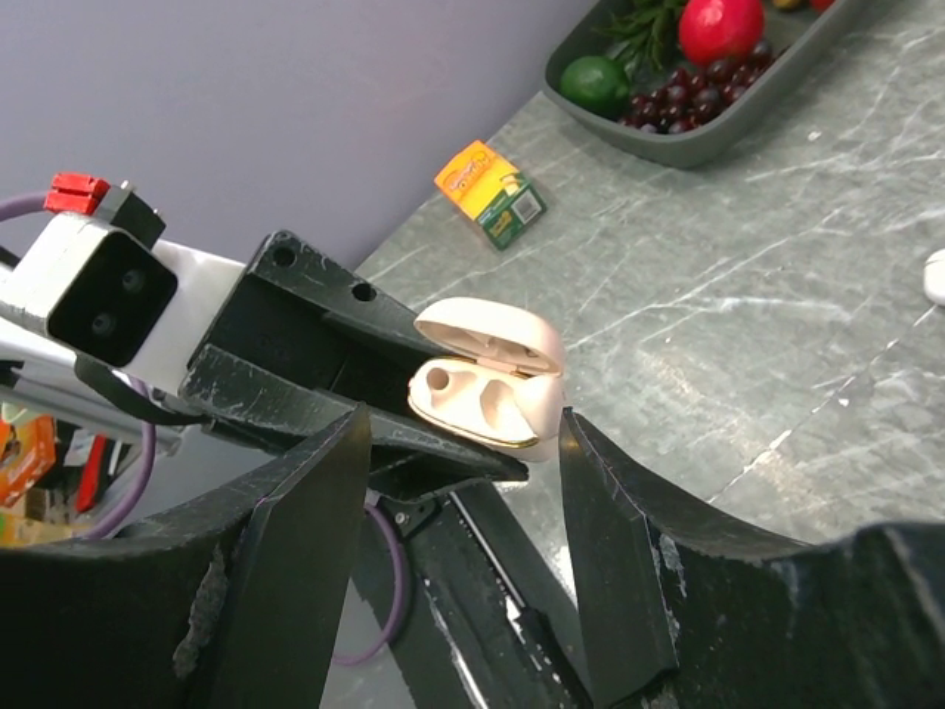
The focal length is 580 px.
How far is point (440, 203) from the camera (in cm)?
73.9
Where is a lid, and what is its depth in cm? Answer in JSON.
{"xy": [477, 328], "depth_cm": 17.5}
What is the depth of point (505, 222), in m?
0.629
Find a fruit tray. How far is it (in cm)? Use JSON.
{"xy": [805, 48], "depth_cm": 50.2}
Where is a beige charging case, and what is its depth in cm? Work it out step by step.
Pixel: (496, 395)
Opposite edges: (477, 440), (498, 303)
Span in pixels = sqrt((498 - 477)**2 + (440 - 303)**2) = 139 px
True span ~ 4.3 cm
Distance from the camera = focal length * true span / span in pixels = 580 * 4.3 / 139 = 17.9 cm
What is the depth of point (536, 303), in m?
0.599
